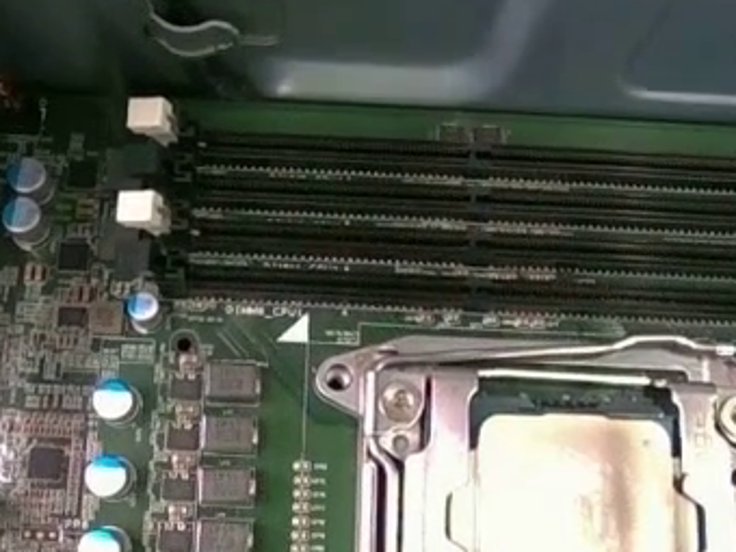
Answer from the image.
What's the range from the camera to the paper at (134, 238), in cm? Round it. Not visible.
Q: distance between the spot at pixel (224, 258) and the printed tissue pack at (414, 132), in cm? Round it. No printed tissue pack visible.
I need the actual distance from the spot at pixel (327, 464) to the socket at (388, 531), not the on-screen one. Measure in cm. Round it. 2
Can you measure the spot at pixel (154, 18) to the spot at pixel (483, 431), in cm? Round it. 10
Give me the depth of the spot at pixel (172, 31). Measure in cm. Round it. 17
